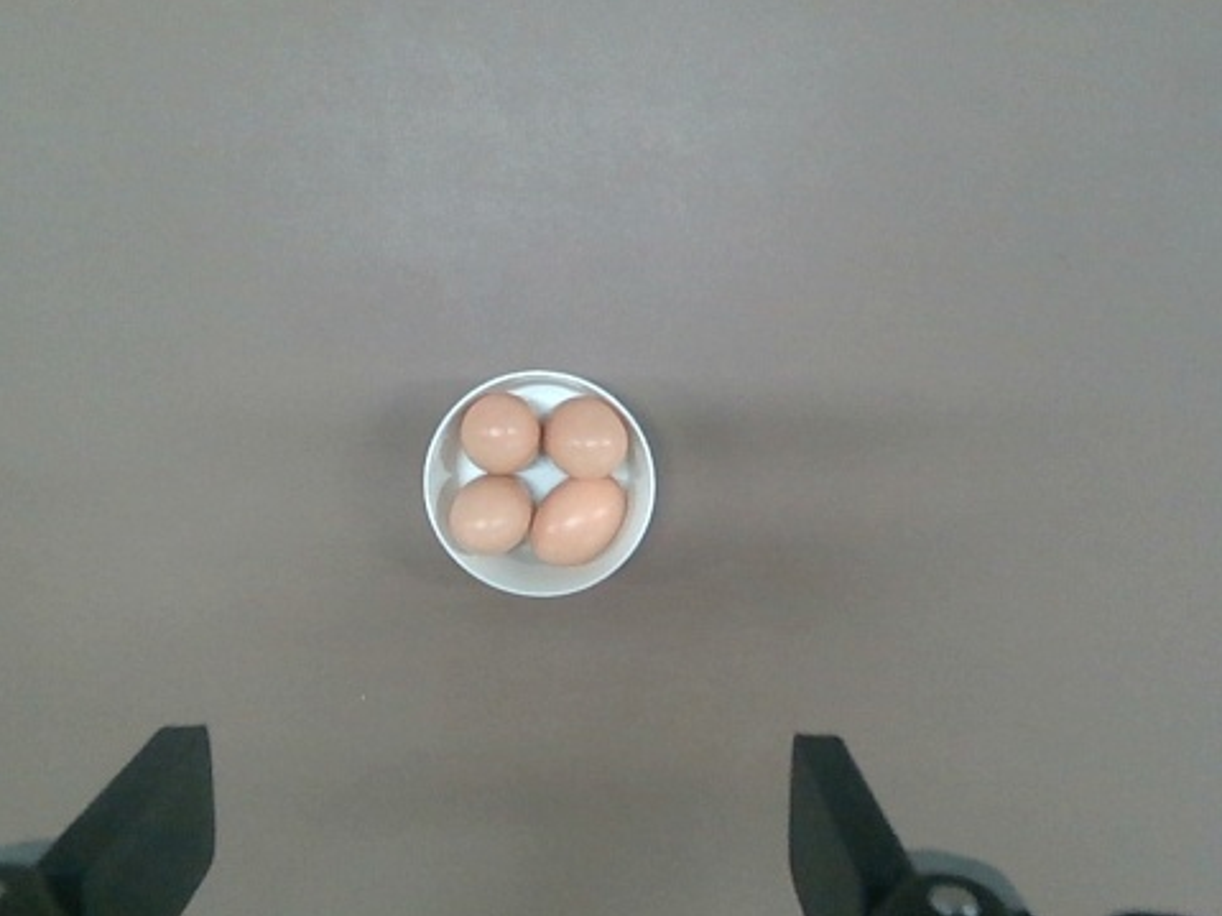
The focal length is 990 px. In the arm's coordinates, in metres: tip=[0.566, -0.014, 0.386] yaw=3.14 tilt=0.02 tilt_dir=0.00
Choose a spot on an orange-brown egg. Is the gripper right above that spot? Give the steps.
Orange-brown egg: pixel (493, 511)
Where the gripper would land: (561, 439)
Error right in the picture ≈ -0.035 m
Error up in the picture ≈ -0.036 m
Picture right, in the arm's axes = (cos(yaw), sin(yaw)) = (cos(3.14), sin(3.14)) = (-1.000, 0.002)
Picture up, in the arm's axes = (-sin(yaw), cos(yaw)) = (-0.002, -1.000)
Move = error right × picture right + error up × picture up = -0.035 × (-1.000, 0.002) + (-0.036) × (-0.002, -1.000) = (0.035, 0.036) m
Goal = tip + move = (0.566, -0.014) + (0.035, 0.036) = (0.601, 0.022) m
Distance to move = √(0.035² + 0.036²) = 0.050 m
Lined up (within 0.02 m)? 0.050 ≥ 0.02, so no
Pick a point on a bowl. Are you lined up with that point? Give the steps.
Bowl: pixel (521, 572)
Where the gripper would land: (561, 439)
Error right in the picture ≈ -0.022 m
Error up in the picture ≈ -0.073 m
Picture right, in the arm's axes = (cos(yaw), sin(yaw)) = (cos(3.14), sin(3.14)) = (-1.000, 0.002)
Picture up, in the arm's axes = (-sin(yaw), cos(yaw)) = (-0.002, -1.000)
Move = error right × picture right + error up × picture up = -0.022 × (-1.000, 0.002) + (-0.073) × (-0.002, -1.000) = (0.022, 0.073) m
Goal = tip + move = (0.566, -0.014) + (0.022, 0.073) = (0.588, 0.059) m
Distance to move = √(0.022² + 0.073²) = 0.076 m
Lined up (within 0.02 m)? 0.076 ≥ 0.02, so no
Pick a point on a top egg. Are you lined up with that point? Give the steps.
Top egg: pixel (498, 427)
Where the gripper would land: (561, 439)
Error right in the picture ≈ -0.031 m
Error up in the picture ≈ 0.007 m
Picture right, in the arm's axes = (cos(yaw), sin(yaw)) = (cos(3.14), sin(3.14)) = (-1.000, 0.002)
Picture up, in the arm's axes = (-sin(yaw), cos(yaw)) = (-0.002, -1.000)
Move = error right × picture right + error up × picture up = -0.031 × (-1.000, 0.002) + 0.007 × (-0.002, -1.000) = (0.031, -0.007) m
Goal = tip + move = (0.566, -0.014) + (0.031, -0.007) = (0.597, -0.021) m
Distance to move = √(0.031² + (-0.007)²) = 0.032 m
Lined up (within 0.02 m)? 0.032 ≥ 0.02, so no
